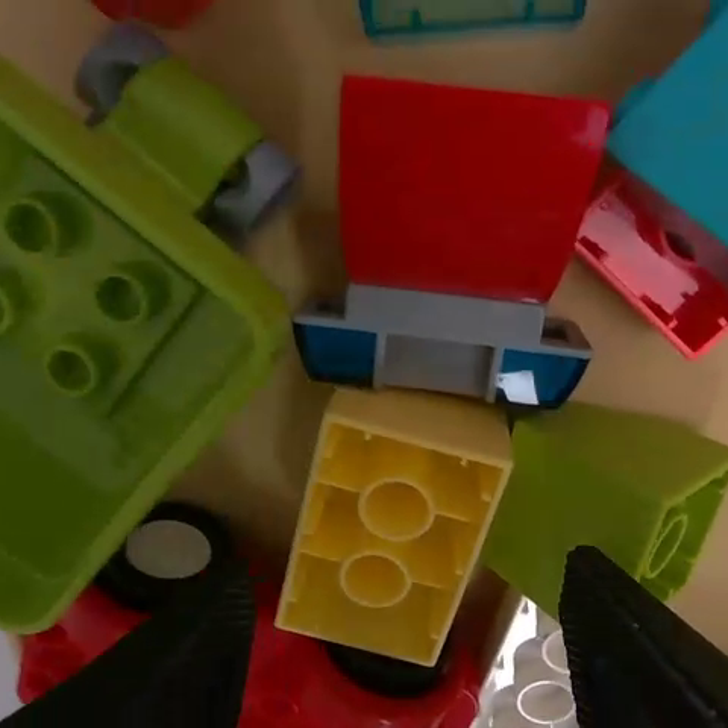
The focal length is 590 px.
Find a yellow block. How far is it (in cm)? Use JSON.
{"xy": [410, 473], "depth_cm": 9.6}
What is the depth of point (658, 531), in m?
0.09
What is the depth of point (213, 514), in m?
0.14
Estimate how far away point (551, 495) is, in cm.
10.5
